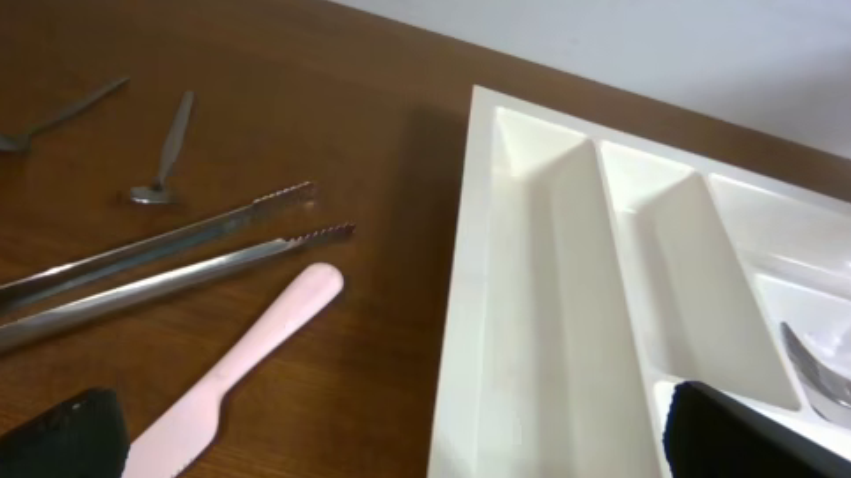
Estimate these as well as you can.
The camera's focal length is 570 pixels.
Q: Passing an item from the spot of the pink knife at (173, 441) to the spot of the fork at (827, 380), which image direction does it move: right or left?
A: Right
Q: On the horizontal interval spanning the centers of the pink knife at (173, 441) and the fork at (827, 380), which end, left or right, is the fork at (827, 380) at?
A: Right
